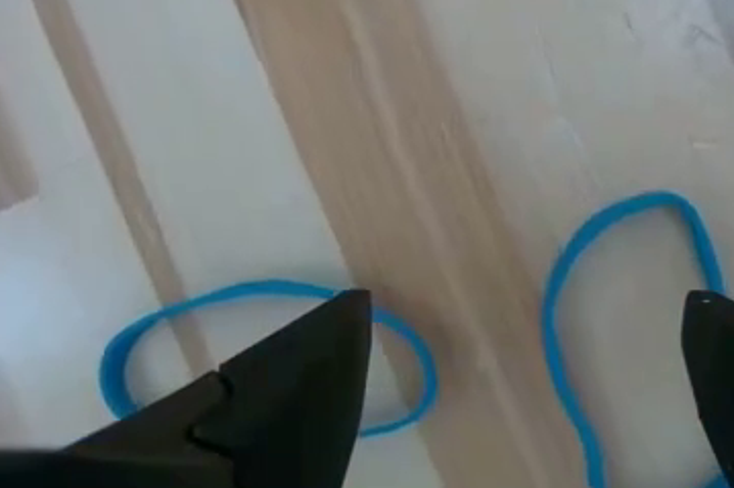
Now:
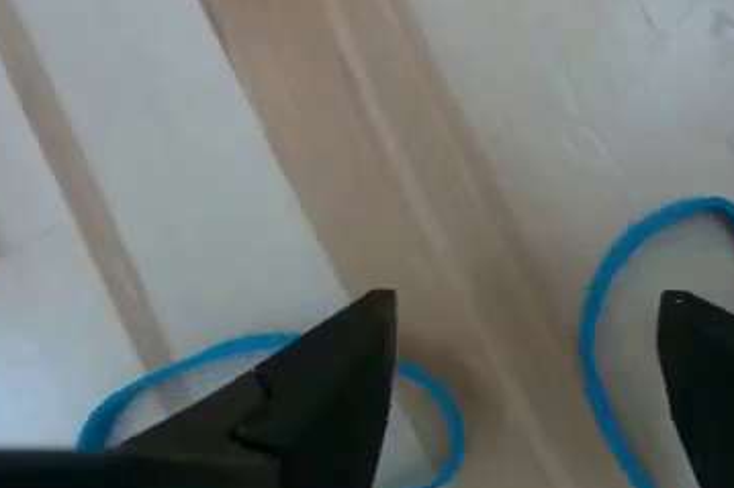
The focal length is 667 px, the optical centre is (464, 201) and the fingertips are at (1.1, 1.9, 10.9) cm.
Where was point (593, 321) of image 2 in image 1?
[556, 291]
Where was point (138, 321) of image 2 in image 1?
[154, 256]
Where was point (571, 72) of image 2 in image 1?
[556, 68]
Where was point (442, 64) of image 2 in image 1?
[441, 50]
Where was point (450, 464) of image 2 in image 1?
[423, 402]
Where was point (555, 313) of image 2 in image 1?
[524, 281]
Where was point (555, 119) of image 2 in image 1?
[538, 110]
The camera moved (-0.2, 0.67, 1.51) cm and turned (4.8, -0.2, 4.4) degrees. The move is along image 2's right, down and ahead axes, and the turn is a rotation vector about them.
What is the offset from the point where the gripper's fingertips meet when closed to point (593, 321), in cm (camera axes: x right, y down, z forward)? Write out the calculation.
In image 1: (556, 291)
Lens distortion: small
With the camera's turn undone = (556, 291) rotated by (-4.8, 0.2, -4.4) degrees = (569, 341)
Shift in x = 569 − 593 = -24 px
Pixels from centre = 569 − 464 = 105 px
Depth = (focal length × move right − pixels from centre × move ahead) ÷ shift = (667 × (-0.2) − 105 × 1.51) ÷ (-24) = (-133.4 − 158.55) ÷ (-24) = -291.95 ÷ (-24) = 12.2 cm
Right of the camera = (x − centre x) × depth ÷ focal length = (593 − 464) × 12.2 ÷ 667 = 2.4 cm
Down from the camera = (y − centre y) × depth ÷ focal length = (321 − 201) × 12.2 ÷ 667 = 2.2 cm
From the fingertips = (right, down, depth) − fingertips = (2.4, 2.2, 12.2) − (1.1, 1.9, 10.9) = (1.3, 0.3, 1.3) cm
Would the fingertips close on that exact spot? maybe
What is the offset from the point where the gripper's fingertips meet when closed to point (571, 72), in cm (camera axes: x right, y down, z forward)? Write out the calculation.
In image 1: (556, 68)
Lens distortion: small
With the camera's turn undone = (556, 68) rotated by (-4.8, 0.2, -4.4) degrees = (549, 119)
Shift in y = 119 − 72 = 47 px
Pixels from centre = 119 − 201 = -82 px
Depth = (focal length × move down − pixels from centre × move ahead) ÷ shift = (667 × 0.67 − (-82) × 1.51) ÷ 47 = (446.89 − (-123.82)) ÷ 47 = 570.71 ÷ 47 = 12.1 cm
Right of the camera = (x − centre x) × depth ÷ focal length = (571 − 464) × 12.1 ÷ 667 = 1.9 cm
Down from the camera = (y − centre y) × depth ÷ focal length = (72 − 201) × 12.1 ÷ 667 = -2.3 cm
From the fingertips = (right, down, depth) − fingertips = (1.9, -2.3, 12.1) − (1.1, 1.9, 10.9) = (0.8, -4.2, 1.2) cm
Would the fingertips close on that exact spot? no
